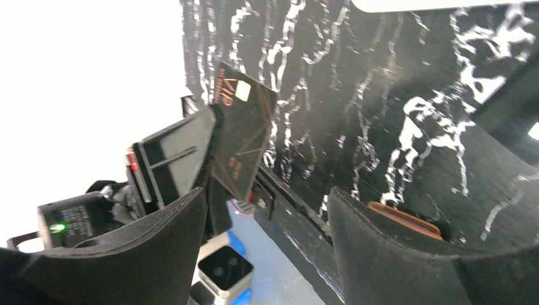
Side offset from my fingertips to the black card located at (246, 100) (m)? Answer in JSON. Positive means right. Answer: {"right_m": -0.012}
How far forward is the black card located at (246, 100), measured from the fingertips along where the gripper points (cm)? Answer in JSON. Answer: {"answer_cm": 5.8}
